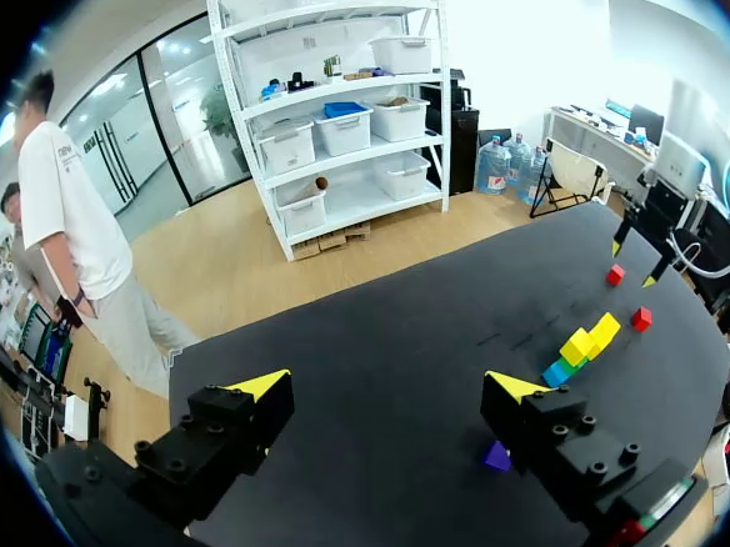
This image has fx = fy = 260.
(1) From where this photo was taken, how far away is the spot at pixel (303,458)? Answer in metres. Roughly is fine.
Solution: ~0.3m
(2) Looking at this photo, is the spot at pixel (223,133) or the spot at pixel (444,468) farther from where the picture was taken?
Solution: the spot at pixel (223,133)
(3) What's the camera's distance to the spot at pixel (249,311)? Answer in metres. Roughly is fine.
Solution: ~1.4m
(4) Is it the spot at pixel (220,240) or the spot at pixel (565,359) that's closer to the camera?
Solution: the spot at pixel (565,359)
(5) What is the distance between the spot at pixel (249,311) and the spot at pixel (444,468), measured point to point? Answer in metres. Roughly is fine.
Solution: ~1.4m
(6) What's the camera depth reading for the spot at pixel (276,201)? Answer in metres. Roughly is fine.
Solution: ~1.5m
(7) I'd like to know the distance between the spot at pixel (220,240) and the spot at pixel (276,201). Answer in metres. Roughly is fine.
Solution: ~0.8m
